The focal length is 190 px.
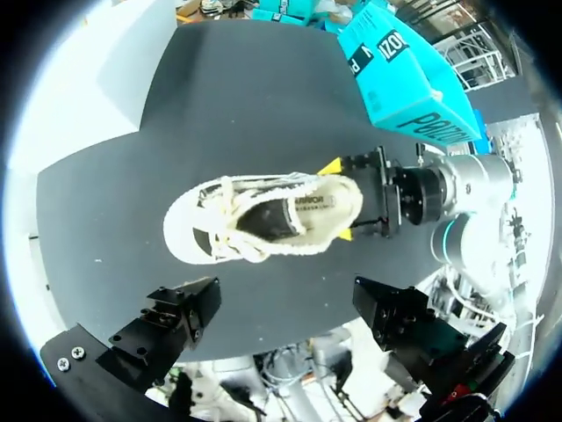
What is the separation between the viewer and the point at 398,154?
344mm

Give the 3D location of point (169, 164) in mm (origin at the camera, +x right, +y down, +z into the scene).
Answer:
(-160, -70, 210)

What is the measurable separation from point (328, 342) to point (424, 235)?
2.640ft

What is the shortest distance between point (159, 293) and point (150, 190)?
0.650 feet

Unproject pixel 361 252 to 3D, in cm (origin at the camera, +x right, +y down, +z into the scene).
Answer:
(13.4, 6.6, 31.0)

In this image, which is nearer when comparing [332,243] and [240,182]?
[240,182]

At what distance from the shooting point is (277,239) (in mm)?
178

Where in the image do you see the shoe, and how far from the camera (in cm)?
(263, 219), 17.6 cm

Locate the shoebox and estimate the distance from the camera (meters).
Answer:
(404, 78), 0.198 meters

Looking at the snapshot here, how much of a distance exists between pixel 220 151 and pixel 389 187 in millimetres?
237

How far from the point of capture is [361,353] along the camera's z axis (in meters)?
1.313

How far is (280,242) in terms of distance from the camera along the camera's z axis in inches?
6.81

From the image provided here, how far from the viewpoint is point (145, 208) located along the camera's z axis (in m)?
0.200

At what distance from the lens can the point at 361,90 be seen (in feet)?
0.989

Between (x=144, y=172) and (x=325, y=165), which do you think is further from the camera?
(x=325, y=165)

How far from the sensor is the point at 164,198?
0.210 meters

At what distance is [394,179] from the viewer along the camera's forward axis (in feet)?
0.747

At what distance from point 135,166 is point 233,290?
0.229 metres

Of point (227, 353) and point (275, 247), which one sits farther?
point (227, 353)
